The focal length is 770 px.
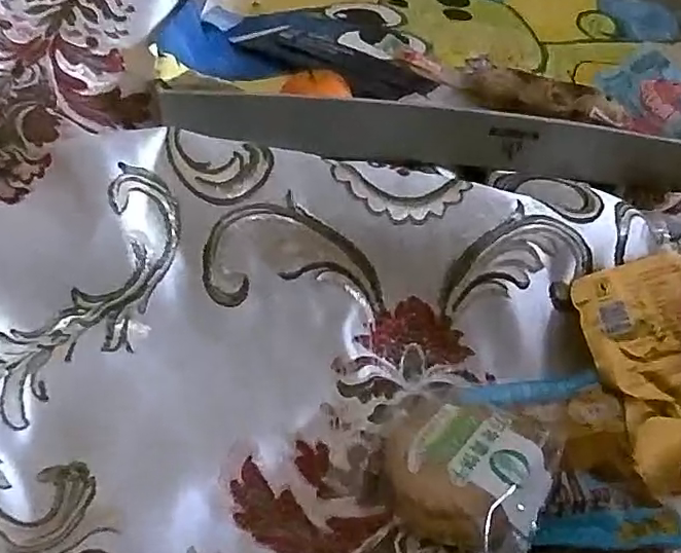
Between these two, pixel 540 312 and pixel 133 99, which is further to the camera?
pixel 133 99

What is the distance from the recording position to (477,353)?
1.007 ft

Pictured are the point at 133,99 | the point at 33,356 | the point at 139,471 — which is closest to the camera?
the point at 139,471

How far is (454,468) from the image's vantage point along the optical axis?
9.66 inches

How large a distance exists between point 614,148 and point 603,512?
182mm

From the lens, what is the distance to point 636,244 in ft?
1.029

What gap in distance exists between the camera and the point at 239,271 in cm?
30.6

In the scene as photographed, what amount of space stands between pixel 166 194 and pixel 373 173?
0.084 metres

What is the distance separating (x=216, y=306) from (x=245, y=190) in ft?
0.160

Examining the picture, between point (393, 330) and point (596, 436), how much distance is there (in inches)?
3.65

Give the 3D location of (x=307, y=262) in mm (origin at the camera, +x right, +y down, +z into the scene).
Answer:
(-13, -6, 306)

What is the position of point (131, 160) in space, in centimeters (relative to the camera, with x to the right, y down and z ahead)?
(-8.5, -5.0, 30.6)

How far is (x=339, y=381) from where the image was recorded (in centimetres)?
29.2

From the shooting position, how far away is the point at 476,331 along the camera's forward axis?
0.306 meters

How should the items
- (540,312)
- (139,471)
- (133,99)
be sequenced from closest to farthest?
(139,471), (540,312), (133,99)

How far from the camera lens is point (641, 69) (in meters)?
0.424

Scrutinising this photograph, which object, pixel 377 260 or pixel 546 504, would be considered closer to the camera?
pixel 546 504

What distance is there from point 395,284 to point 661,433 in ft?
0.410

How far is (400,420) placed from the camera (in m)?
0.273

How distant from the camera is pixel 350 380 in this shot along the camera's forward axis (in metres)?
0.292

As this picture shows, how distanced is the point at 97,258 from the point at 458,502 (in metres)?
0.170

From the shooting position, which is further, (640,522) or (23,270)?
(23,270)

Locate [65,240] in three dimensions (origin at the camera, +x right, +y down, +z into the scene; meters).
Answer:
(-0.111, -0.018, 0.300)
